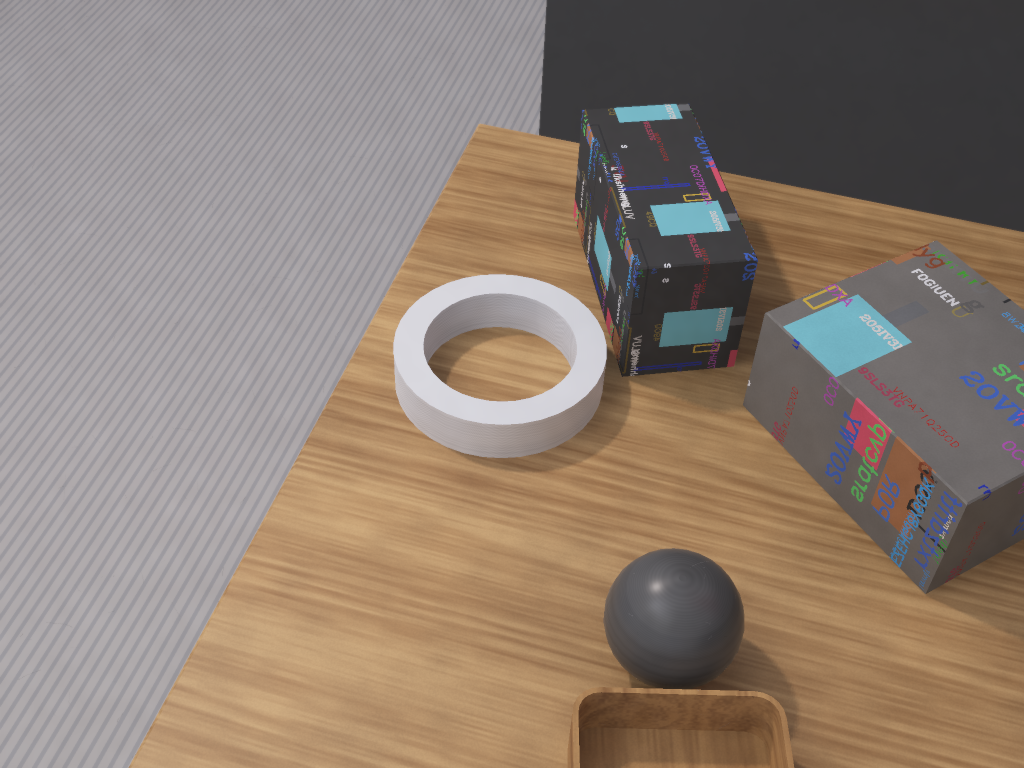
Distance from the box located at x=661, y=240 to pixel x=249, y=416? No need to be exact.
113 cm or so.
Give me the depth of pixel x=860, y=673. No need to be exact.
I'd estimate 53 cm.
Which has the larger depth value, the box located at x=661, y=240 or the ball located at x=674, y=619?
The box is further away.
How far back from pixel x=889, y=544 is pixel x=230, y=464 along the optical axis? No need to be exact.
Depth difference is 103 cm.
